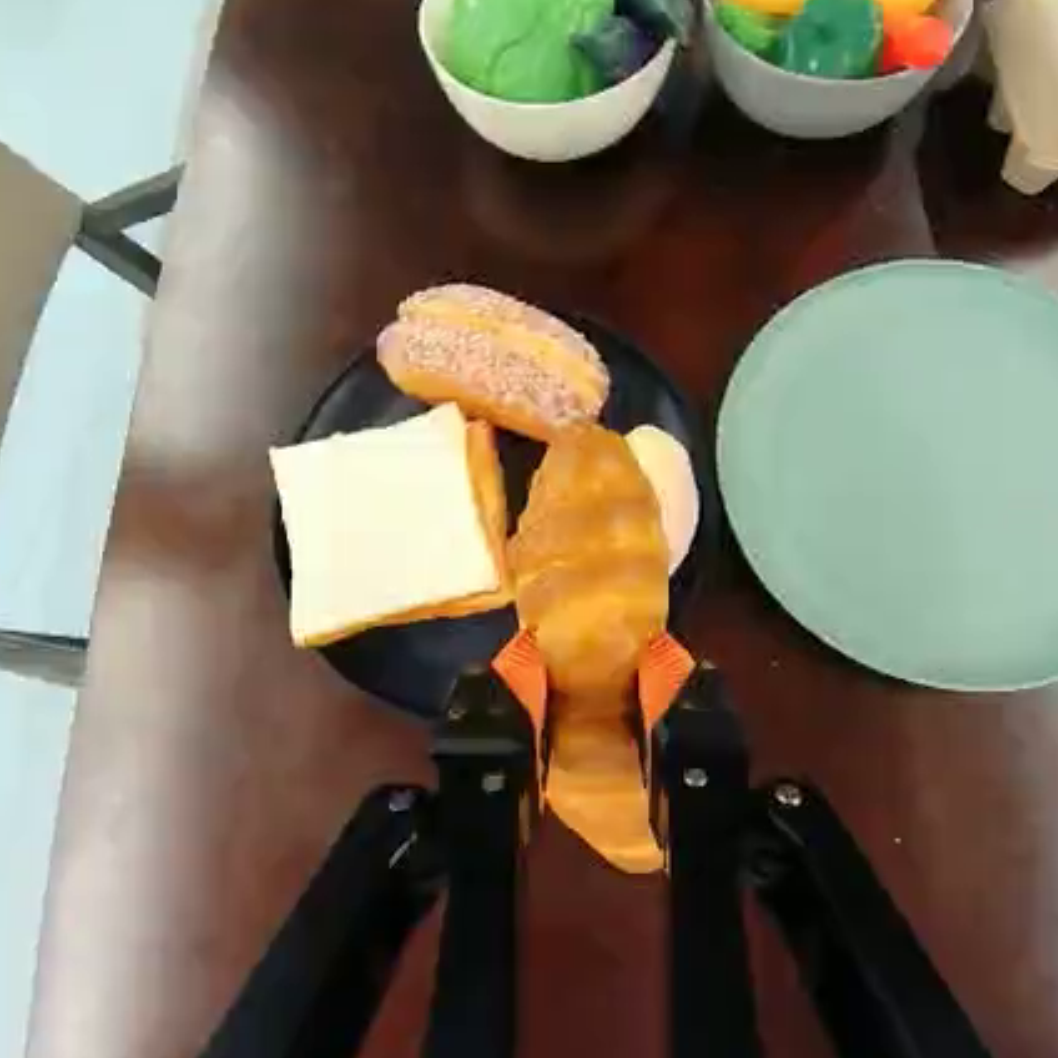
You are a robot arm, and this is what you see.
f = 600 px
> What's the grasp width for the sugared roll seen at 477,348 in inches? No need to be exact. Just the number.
3
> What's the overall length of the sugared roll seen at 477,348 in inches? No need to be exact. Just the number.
5
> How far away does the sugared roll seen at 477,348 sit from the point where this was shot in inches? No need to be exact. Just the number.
12
